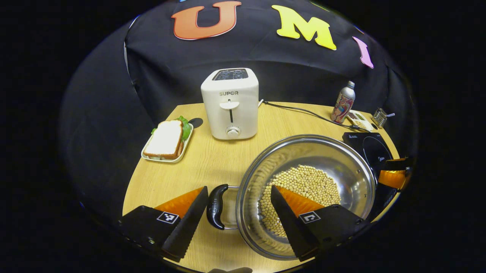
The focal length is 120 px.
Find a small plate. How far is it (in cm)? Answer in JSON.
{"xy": [175, 160], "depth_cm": 24.1}
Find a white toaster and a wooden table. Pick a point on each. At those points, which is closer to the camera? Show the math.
White toaster: at (230, 103), depth ≈ 22.2 cm
Wooden table: at (212, 159), depth ≈ 26.7 cm
Depths: 22.2 < 26.7
Closer to the camera: white toaster
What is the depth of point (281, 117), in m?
0.390
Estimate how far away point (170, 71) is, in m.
0.398
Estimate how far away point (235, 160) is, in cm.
26.6
